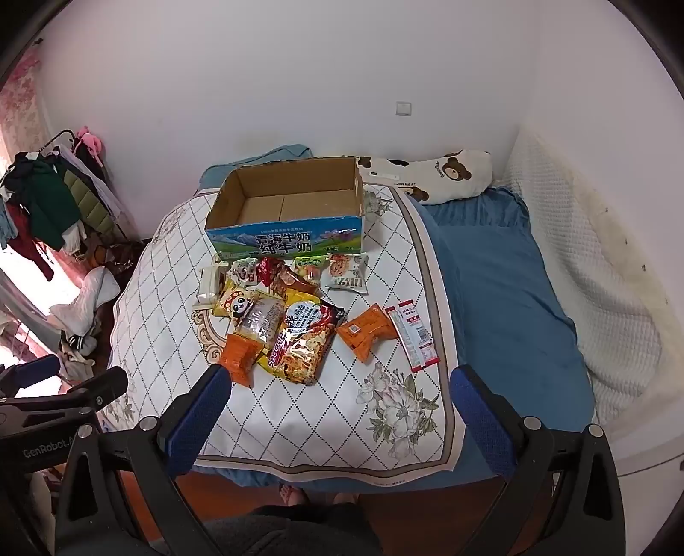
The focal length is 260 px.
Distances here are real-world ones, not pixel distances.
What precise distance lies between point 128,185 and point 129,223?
16.85 inches

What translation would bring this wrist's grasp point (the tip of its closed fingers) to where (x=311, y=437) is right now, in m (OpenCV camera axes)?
(-0.051, 0.218, 0.277)

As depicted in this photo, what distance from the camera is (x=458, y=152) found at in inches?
48.05

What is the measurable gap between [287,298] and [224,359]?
0.170 m

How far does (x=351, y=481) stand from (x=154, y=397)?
0.457 m

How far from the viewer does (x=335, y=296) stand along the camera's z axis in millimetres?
522

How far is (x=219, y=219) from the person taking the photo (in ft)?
1.813

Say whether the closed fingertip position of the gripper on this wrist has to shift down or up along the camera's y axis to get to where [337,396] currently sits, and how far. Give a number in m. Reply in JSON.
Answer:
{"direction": "down", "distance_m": 0.145}

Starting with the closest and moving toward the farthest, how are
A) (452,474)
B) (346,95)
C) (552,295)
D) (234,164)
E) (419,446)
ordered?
1. (419,446)
2. (452,474)
3. (552,295)
4. (346,95)
5. (234,164)

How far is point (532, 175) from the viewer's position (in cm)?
101.0

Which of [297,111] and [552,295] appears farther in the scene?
[297,111]

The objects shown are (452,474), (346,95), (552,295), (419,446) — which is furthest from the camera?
(346,95)

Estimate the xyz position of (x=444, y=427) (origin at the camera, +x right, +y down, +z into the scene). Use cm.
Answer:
(19.0, 24.9, 40.8)

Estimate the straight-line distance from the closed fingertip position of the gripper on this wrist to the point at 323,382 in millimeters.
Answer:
342

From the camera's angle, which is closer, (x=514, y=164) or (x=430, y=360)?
(x=430, y=360)

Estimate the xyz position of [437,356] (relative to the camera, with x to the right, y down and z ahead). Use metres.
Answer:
(0.183, 0.124, 0.466)

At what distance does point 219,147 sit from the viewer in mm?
1304

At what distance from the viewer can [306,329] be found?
46.2cm

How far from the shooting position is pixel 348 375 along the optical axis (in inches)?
17.54

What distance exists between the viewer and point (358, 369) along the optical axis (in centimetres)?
45.0

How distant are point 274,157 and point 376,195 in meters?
0.895

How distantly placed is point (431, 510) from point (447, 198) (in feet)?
4.806

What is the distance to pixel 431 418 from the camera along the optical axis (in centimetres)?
41.2

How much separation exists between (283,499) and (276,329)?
2.978ft

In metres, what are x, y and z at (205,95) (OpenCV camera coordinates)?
(-0.742, -1.078, 1.023)

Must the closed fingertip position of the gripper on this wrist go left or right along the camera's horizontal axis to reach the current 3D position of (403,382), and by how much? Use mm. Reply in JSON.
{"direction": "right", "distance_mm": 112}

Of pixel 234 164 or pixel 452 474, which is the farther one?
pixel 234 164
